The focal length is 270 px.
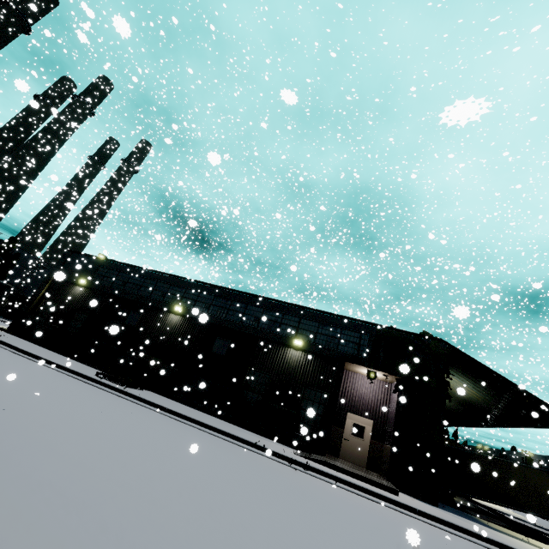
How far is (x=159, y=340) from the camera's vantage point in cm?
1895

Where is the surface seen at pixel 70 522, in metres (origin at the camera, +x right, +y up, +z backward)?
(-2.34, -2.85, -3.15)

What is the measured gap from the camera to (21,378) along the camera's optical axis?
9438mm

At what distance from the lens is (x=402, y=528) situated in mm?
7996

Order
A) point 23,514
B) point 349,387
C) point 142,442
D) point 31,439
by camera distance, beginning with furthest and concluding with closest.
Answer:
point 349,387 > point 142,442 > point 31,439 > point 23,514

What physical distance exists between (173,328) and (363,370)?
12.8 meters

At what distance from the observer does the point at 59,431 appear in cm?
583

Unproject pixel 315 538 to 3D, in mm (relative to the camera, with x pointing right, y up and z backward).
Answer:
(767, -4966, -5168)

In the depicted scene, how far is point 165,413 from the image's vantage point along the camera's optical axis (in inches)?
488

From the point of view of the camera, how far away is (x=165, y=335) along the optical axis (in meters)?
19.1

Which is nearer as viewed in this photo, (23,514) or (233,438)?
(23,514)

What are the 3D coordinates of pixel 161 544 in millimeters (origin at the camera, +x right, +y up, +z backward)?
(-1378, -3296, -3354)

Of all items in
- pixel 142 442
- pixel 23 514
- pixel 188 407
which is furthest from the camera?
pixel 188 407

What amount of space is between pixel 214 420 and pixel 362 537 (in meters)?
9.94

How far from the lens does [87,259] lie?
938 inches

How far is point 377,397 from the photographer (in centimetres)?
1683

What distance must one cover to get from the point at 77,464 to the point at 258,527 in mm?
3269

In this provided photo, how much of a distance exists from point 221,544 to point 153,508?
1.15 metres

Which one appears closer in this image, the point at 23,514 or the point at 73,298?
the point at 23,514

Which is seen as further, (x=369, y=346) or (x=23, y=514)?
(x=369, y=346)

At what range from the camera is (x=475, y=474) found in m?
19.0

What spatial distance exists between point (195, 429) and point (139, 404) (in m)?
3.06

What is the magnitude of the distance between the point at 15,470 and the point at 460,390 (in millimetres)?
6153
